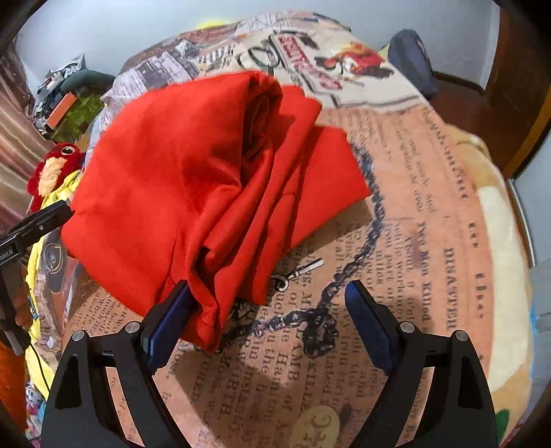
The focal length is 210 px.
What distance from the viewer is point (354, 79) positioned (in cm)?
27.8

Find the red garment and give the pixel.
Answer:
(193, 186)

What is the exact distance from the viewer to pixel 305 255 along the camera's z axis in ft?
0.51

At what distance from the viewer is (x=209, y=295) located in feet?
0.34

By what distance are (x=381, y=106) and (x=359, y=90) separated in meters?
0.05

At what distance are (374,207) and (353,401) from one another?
0.15 meters

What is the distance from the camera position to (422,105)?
0.20 m

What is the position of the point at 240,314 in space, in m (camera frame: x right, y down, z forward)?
(-0.018, 0.056, 0.128)

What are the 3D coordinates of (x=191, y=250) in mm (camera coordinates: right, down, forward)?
(-38, 11, 100)

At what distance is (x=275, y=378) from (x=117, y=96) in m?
0.66

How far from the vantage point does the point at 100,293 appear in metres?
0.14

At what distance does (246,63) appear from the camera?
0.33 meters

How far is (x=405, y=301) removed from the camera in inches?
4.89

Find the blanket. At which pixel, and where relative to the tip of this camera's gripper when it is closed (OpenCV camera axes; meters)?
(396,241), offset (0.100, -0.026, 0.017)

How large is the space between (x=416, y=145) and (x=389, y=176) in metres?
0.06

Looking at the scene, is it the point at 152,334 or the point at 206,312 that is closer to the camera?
the point at 152,334

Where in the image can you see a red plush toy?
[52, 169]

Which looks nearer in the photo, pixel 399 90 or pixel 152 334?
pixel 152 334

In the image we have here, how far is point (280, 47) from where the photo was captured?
0.32 meters

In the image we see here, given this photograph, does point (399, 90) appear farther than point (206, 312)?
Yes
